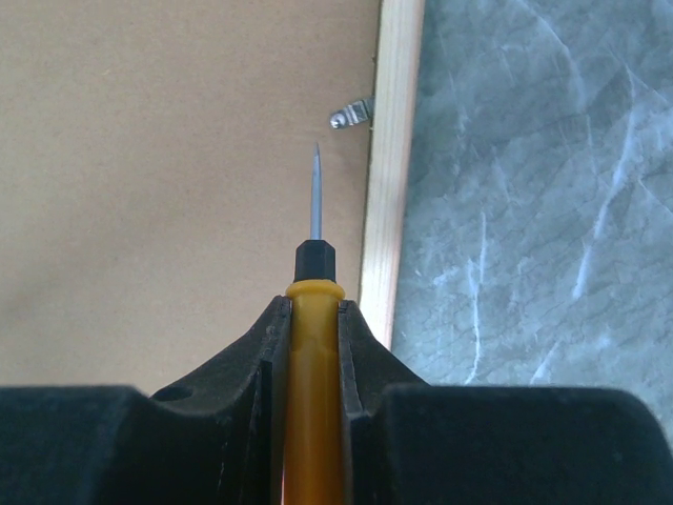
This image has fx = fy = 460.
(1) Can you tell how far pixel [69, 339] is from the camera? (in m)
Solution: 0.244 meters
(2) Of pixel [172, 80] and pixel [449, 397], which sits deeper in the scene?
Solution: pixel [172, 80]
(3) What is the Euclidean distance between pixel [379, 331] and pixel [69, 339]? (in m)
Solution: 0.167 meters
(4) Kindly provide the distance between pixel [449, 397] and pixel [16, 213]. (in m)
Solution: 0.256 meters
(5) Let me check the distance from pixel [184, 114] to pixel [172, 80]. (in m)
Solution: 0.014 meters
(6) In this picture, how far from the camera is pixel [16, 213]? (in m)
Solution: 0.225 meters
